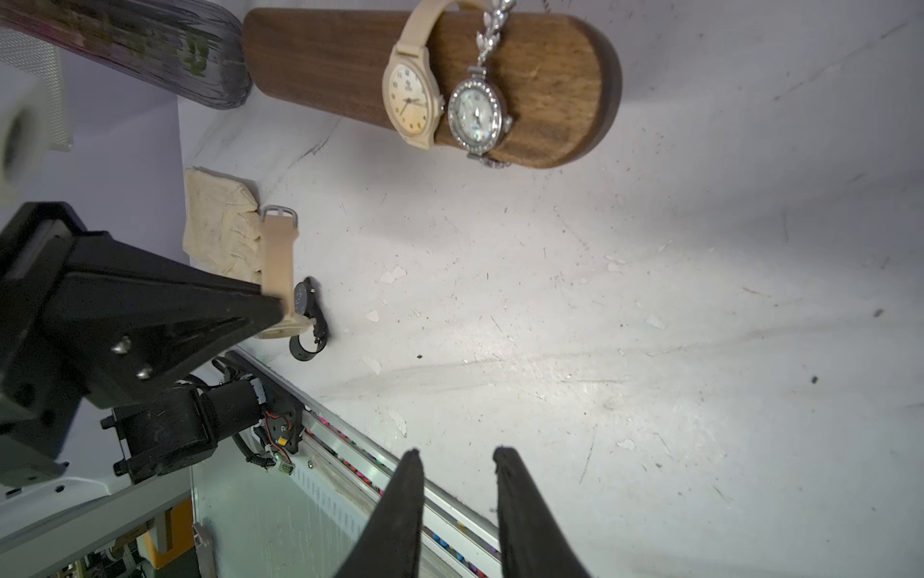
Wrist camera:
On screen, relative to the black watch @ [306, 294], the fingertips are lower.
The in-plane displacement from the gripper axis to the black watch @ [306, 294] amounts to 16.4 cm to the left and 7.9 cm down.
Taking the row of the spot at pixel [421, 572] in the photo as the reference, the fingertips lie above it.
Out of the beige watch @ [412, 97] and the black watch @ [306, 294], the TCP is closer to the beige watch.
